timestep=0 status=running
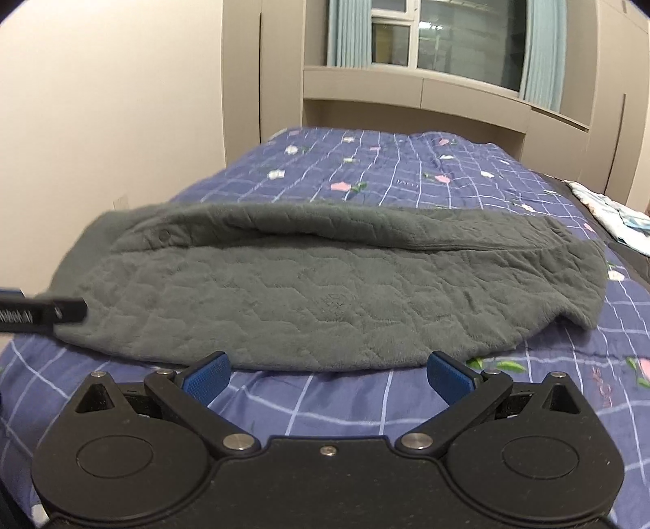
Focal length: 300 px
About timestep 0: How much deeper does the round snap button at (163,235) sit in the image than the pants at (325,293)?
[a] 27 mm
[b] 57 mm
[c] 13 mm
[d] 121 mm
b
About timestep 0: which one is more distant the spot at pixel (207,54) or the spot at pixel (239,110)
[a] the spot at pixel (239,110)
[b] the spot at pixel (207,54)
a
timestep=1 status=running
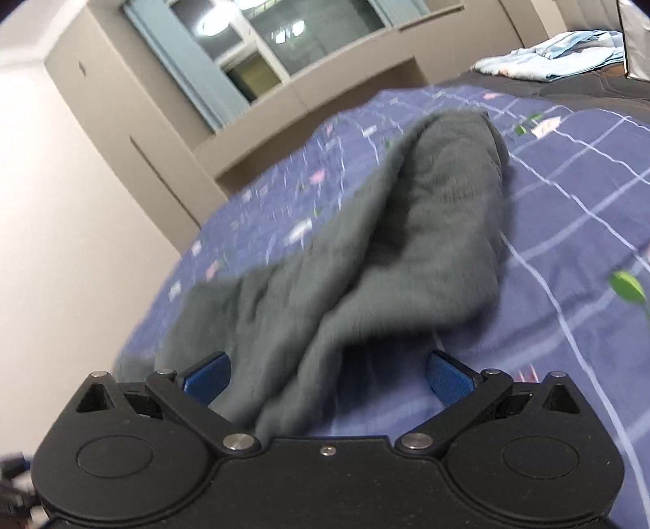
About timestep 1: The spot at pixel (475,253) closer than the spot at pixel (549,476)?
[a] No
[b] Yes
a
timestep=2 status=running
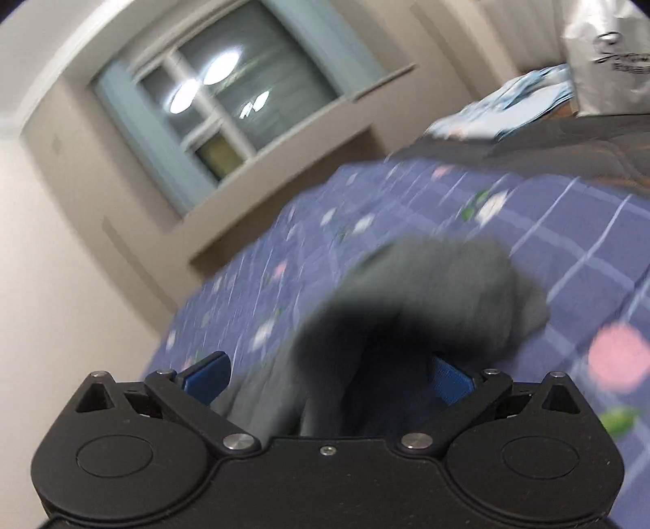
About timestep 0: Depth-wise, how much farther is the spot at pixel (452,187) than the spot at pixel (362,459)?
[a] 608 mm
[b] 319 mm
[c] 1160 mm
a
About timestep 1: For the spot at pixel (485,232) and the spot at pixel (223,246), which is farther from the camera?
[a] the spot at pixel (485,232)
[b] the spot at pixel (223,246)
b
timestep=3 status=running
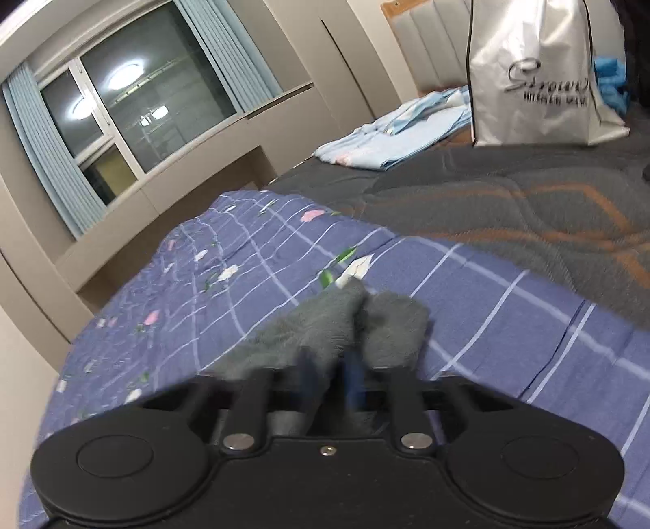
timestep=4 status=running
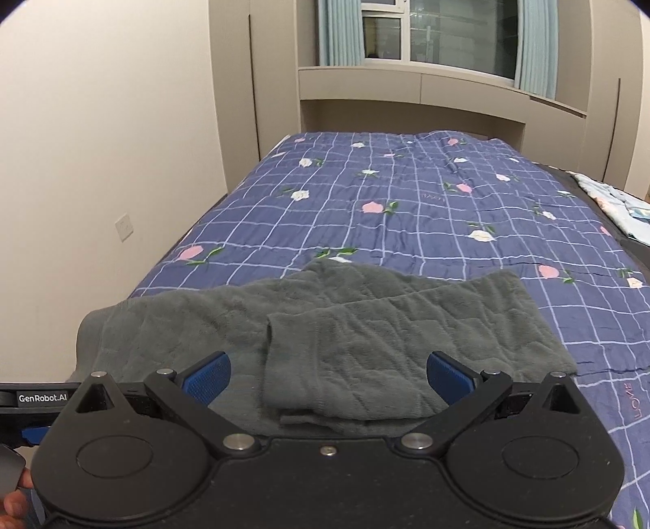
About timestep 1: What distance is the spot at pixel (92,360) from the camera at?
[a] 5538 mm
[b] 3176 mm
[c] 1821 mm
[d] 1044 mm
d
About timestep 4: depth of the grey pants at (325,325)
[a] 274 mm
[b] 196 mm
a
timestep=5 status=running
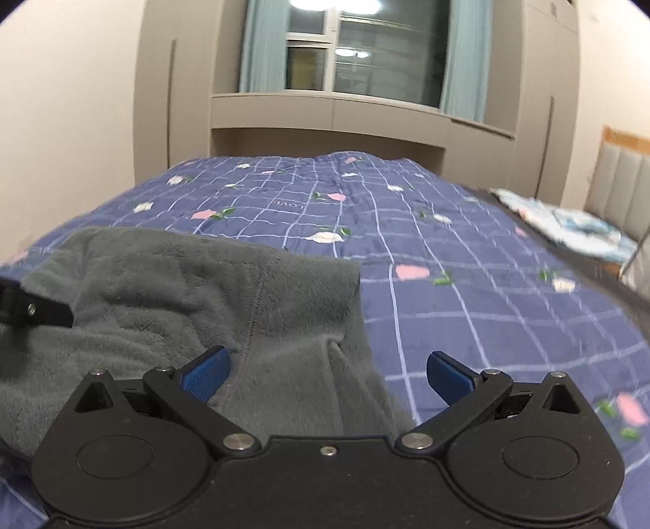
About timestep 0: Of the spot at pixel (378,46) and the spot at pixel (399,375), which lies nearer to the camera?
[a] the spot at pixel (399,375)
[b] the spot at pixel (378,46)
a
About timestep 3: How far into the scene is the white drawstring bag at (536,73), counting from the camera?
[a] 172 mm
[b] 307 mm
b
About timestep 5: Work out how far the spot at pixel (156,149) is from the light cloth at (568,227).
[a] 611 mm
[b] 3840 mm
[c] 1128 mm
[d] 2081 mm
d
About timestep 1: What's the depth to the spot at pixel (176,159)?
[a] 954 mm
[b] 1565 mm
b
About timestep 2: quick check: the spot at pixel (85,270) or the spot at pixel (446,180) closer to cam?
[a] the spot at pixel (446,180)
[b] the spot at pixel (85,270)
a
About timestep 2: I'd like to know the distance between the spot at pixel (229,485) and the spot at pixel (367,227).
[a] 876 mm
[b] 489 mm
b
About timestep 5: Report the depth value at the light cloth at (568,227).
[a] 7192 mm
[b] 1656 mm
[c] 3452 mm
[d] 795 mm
d
